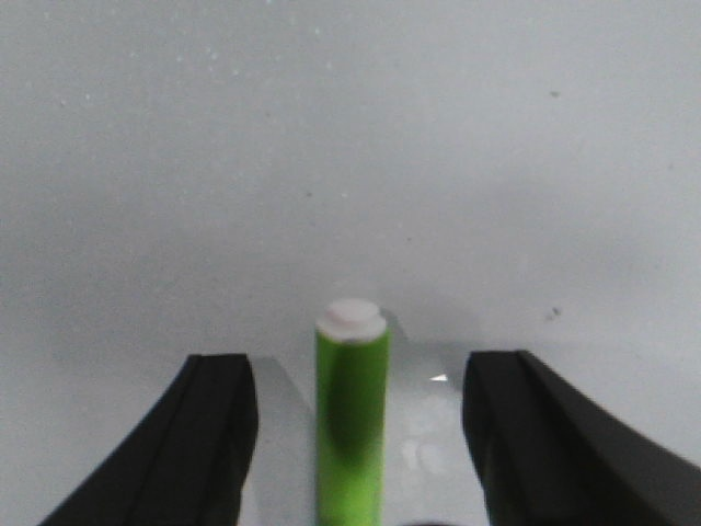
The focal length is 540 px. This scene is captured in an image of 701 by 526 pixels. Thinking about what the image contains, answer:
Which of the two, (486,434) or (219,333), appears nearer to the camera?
(486,434)

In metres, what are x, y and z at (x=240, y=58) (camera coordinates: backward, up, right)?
(-0.112, 0.040, -0.022)

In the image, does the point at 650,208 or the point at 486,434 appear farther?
the point at 650,208

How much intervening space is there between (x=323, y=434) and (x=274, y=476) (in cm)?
2.2

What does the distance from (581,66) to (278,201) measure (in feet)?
0.227

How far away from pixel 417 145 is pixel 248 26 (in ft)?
0.140

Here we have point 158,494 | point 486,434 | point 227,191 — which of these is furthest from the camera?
point 227,191

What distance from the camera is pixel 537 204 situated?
0.119m

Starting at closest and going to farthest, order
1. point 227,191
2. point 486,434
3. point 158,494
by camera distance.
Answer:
point 158,494, point 486,434, point 227,191

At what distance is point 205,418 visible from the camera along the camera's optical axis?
3.58 inches

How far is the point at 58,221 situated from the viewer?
120 mm

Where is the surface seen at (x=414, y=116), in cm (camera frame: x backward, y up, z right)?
(-11.5, 2.8, 1.4)

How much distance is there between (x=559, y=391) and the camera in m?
0.093

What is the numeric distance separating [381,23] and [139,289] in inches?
3.10

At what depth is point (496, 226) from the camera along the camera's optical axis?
0.120 metres

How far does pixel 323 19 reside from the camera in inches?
4.35

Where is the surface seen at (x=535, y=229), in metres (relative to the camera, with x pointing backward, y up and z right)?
(-0.120, 0.005, 0.042)

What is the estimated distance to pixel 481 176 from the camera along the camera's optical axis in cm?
11.8

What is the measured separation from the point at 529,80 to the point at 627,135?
2.4cm

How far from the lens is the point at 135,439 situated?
8.5cm

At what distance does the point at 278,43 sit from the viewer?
0.112 metres

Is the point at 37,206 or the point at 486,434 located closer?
the point at 486,434

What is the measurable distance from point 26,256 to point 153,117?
0.043 metres
